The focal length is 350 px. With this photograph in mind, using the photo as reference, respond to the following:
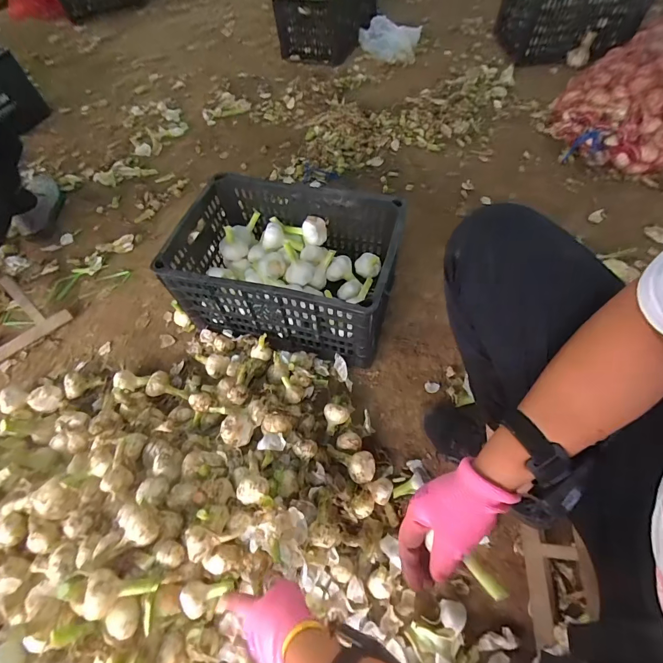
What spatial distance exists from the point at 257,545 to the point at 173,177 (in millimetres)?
1172

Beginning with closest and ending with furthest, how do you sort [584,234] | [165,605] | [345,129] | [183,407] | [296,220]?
1. [165,605]
2. [183,407]
3. [296,220]
4. [584,234]
5. [345,129]

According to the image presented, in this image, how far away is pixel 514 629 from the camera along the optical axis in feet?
1.814

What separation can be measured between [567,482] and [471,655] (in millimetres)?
375

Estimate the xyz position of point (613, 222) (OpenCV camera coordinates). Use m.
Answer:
(0.767, -0.297, 0.965)

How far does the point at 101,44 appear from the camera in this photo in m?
1.944

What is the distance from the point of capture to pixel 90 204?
1170 millimetres

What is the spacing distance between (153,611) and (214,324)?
53.8cm

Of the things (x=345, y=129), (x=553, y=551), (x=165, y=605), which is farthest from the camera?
(x=345, y=129)

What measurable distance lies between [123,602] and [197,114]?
1.641 m

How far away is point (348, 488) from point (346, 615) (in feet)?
0.595

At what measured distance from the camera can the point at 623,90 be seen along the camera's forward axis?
0.928 m

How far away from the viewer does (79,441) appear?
2.219 feet

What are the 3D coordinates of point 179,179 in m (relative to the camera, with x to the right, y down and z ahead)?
(-0.513, -0.513, 1.200)

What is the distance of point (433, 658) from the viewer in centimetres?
52.7

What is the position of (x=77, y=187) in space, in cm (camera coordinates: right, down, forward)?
(-86.1, -48.6, 120.0)

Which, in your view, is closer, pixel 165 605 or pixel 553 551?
pixel 165 605

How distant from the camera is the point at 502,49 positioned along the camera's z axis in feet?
4.583

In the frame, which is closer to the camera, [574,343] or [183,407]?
[574,343]

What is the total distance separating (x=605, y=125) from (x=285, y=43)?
58.44 inches

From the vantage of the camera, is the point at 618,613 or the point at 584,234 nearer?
the point at 618,613

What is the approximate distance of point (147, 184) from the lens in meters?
1.215

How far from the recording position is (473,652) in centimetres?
52.6
